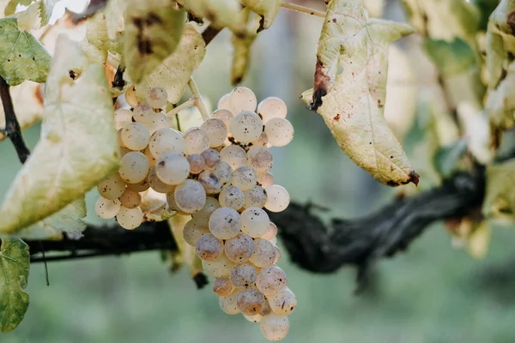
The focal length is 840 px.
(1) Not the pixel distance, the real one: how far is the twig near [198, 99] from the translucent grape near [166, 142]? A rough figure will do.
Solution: 5 centimetres
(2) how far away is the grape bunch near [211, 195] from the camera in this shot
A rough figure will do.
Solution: 37 centimetres
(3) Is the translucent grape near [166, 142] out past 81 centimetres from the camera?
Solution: no
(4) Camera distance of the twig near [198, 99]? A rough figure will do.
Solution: 39 centimetres
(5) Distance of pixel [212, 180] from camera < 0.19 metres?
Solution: no
